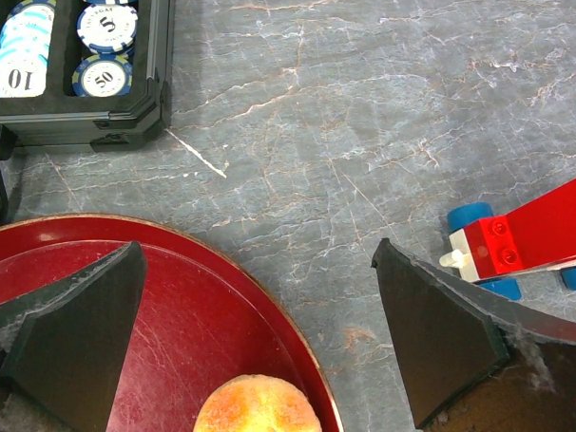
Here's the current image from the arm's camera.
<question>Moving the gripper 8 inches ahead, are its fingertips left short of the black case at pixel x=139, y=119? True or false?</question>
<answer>False</answer>
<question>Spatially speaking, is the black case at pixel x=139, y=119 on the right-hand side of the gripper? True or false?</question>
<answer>False</answer>
